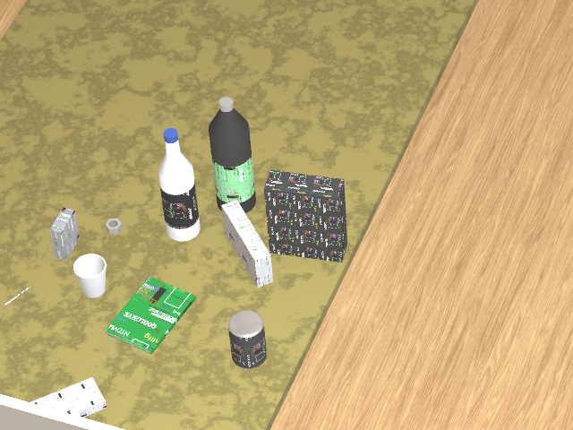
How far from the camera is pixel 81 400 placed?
15.334 ft

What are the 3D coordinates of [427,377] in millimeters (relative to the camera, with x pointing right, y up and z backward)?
(364, -419, -5844)

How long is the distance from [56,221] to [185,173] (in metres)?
0.311

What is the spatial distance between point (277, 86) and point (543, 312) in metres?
1.109

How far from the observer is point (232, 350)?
4.722 metres

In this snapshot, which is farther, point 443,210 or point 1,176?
point 443,210

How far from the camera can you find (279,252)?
4.947 metres

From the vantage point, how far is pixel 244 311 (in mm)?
4703

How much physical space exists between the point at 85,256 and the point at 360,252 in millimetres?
1420

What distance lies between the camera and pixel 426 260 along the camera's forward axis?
20.073ft

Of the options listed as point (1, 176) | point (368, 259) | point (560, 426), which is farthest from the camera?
point (368, 259)

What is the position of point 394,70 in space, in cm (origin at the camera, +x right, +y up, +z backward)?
(25.4, 34.0, -532.7)

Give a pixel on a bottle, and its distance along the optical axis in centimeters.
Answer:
(178,191), 487.8 centimeters

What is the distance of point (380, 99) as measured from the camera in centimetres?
526.2

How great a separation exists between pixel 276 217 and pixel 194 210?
198 millimetres

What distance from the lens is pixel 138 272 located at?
4940 millimetres

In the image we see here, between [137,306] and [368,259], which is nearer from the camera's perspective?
[137,306]

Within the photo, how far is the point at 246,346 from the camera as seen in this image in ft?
15.355
